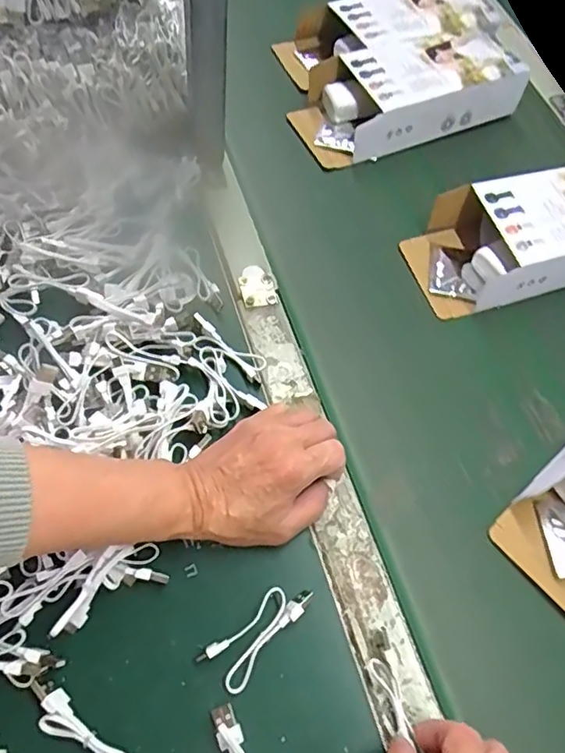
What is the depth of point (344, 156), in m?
0.59
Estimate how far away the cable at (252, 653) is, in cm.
36.1
